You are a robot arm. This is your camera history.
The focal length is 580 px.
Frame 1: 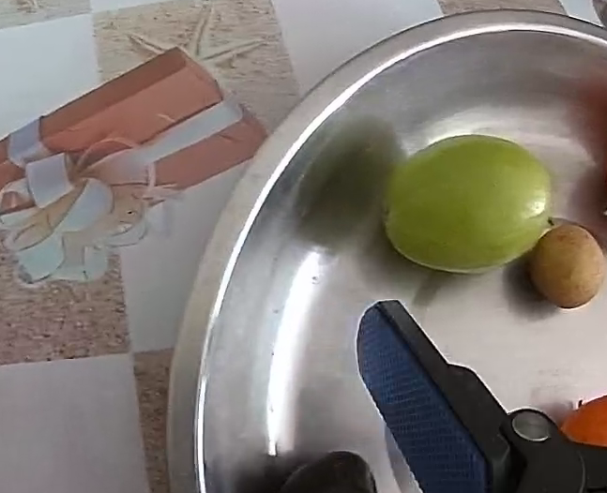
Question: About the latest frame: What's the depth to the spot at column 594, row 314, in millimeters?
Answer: The spot at column 594, row 314 sits about 185mm away.

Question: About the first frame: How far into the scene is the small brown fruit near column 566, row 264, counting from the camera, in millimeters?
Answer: Estimated at 167mm.

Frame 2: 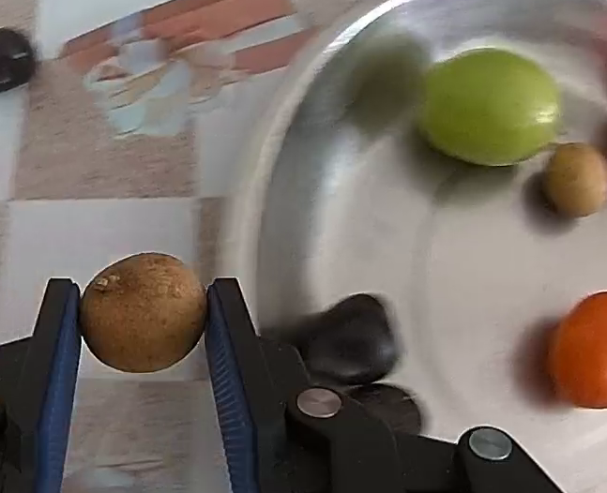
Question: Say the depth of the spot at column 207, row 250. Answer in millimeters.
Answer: Estimated at 186mm.

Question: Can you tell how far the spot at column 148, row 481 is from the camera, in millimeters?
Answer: About 162mm.

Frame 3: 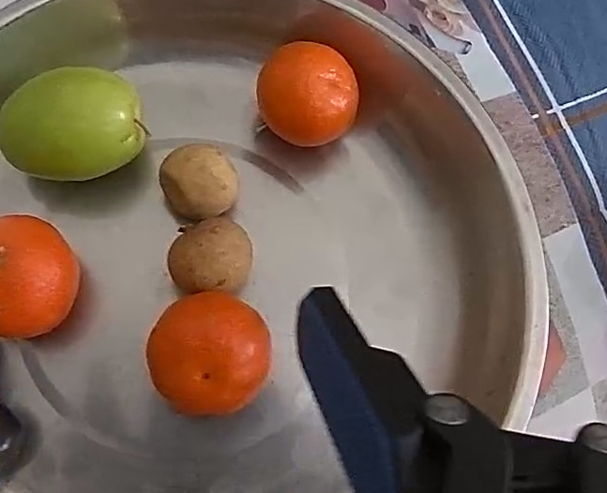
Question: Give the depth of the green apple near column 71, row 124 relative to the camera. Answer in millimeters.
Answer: Estimated at 167mm.

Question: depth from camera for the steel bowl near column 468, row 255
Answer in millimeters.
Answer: I'd say 195mm.

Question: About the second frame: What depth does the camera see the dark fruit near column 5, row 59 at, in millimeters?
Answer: Somewhere near 180mm.

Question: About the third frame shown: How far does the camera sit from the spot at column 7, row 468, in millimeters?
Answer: Its depth is about 156mm.

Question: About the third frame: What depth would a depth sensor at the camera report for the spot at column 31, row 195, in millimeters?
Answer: Roughly 190mm from the viewpoint.

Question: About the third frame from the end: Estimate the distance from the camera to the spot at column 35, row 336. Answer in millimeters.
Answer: The depth is 157mm.

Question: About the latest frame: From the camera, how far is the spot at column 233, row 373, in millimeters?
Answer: Estimated at 157mm.

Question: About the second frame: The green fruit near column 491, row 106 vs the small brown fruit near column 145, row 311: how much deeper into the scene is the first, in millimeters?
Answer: Close to 73mm.

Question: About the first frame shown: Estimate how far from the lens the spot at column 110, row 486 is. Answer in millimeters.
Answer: About 149mm from the camera.

